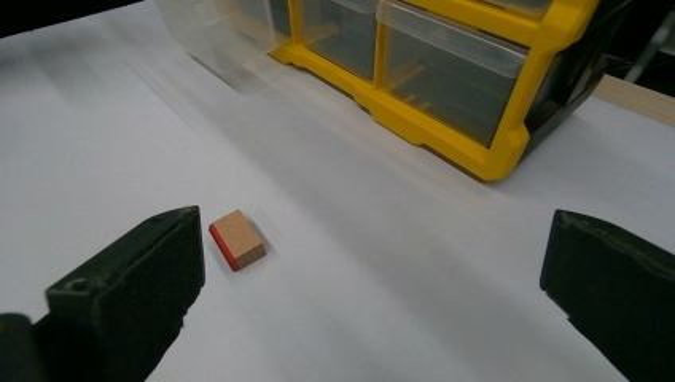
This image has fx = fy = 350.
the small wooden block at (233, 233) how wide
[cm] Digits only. 2.4
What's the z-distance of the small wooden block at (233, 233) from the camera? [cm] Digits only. 23.0
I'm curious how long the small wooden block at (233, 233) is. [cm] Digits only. 3.7
